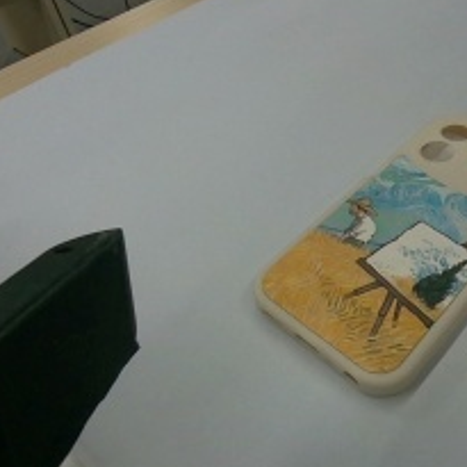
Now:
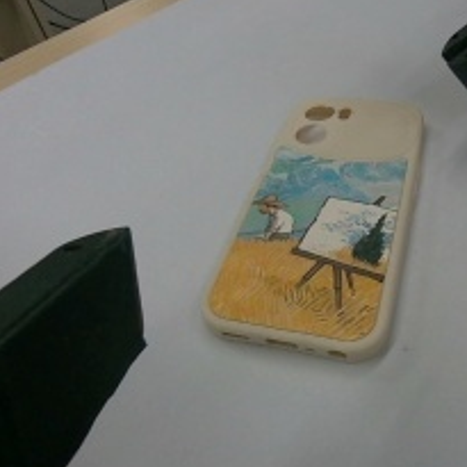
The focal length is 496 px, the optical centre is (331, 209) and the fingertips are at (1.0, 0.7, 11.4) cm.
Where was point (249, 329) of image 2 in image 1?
[284, 317]
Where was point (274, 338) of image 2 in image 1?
[302, 335]
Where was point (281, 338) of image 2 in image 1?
[307, 338]
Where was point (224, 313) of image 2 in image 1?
[271, 292]
